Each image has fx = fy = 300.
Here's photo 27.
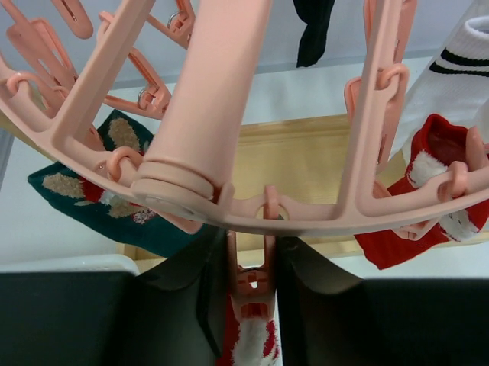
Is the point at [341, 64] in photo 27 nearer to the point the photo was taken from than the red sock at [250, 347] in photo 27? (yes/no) No.
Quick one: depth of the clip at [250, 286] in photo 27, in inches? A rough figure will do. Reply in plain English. About 5 inches from the camera.
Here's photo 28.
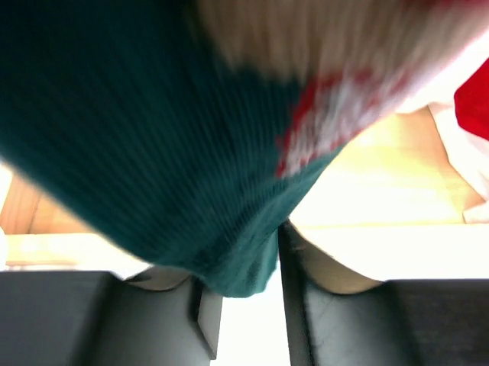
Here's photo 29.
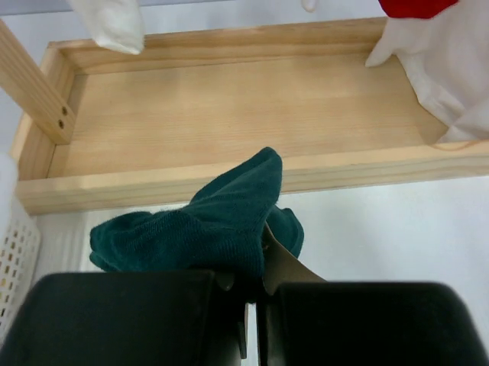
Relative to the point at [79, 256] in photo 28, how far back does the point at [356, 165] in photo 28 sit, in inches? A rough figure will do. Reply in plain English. Close to 4 inches.
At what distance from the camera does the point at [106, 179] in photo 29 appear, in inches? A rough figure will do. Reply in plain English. Close to 12 inches.
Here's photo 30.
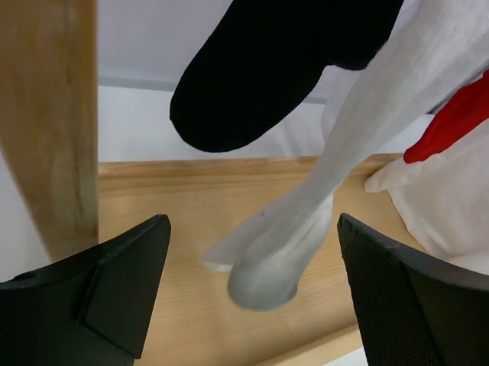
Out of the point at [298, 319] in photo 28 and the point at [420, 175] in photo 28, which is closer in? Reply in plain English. The closer one is the point at [298, 319] in photo 28.
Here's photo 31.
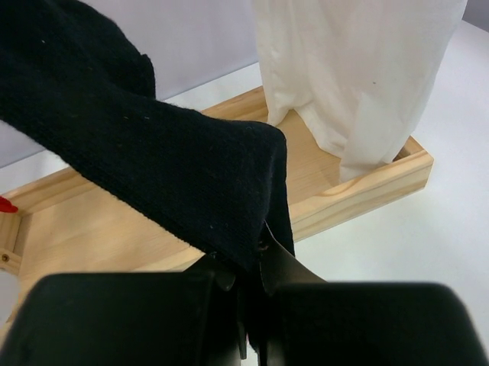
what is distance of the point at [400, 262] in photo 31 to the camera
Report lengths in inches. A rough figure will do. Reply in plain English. I'd say 12 inches.
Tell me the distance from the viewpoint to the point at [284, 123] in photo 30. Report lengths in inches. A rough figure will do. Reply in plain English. Approximately 20 inches.
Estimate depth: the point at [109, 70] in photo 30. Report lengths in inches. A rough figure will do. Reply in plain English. Roughly 17 inches.
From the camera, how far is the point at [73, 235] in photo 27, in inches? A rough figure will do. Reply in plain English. Around 21 inches.
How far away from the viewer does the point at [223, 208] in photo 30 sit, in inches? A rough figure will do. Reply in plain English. Somewhere near 15 inches.
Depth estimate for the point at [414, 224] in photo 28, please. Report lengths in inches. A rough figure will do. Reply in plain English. It's about 13 inches away.
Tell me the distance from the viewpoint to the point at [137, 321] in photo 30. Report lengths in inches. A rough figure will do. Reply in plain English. Close to 4 inches.
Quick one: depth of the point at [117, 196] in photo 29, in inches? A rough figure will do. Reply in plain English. 12 inches, roughly.
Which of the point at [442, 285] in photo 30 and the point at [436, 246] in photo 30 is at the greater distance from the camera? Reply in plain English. The point at [436, 246] in photo 30 sits farther back.
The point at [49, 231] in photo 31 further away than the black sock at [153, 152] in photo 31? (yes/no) Yes.
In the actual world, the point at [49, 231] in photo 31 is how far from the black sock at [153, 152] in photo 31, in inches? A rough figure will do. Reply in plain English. Approximately 18 inches.
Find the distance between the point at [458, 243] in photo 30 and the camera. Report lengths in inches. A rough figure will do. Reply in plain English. Approximately 17 inches.
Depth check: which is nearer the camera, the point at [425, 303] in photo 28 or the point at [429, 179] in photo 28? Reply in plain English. I'd say the point at [425, 303] in photo 28.
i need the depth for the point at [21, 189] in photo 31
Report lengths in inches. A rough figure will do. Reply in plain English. It's about 18 inches away.
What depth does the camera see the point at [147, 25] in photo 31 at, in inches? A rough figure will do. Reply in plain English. 21 inches or so.
